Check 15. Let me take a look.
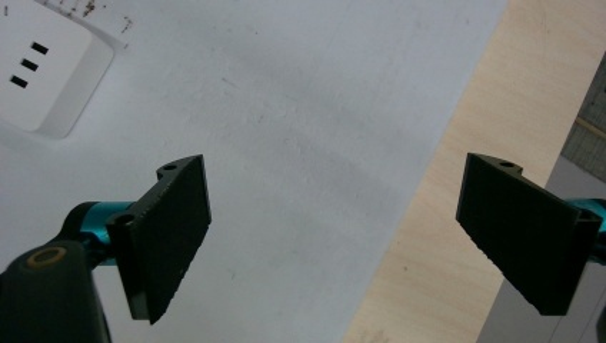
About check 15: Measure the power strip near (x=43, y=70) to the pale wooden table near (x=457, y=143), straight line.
Approx. 33.7 cm
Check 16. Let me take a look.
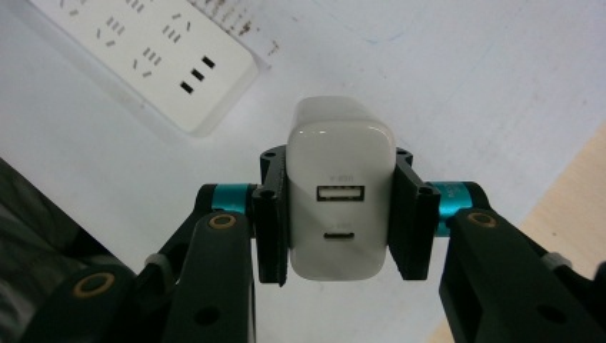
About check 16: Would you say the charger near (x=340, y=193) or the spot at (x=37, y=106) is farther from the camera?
The spot at (x=37, y=106)
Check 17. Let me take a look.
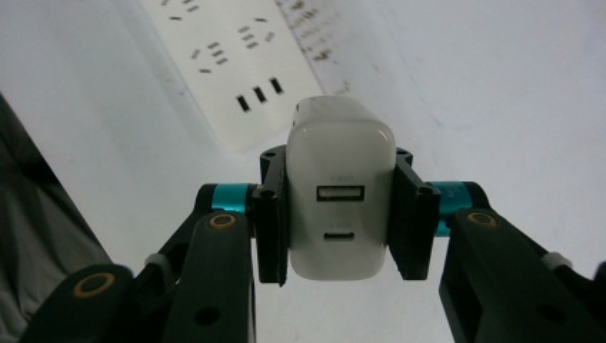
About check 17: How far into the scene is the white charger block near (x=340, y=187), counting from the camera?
Approx. 9.4 cm
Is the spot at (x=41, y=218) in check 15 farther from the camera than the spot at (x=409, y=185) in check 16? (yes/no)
Yes
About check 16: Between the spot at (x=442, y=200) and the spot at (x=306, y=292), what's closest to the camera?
The spot at (x=442, y=200)
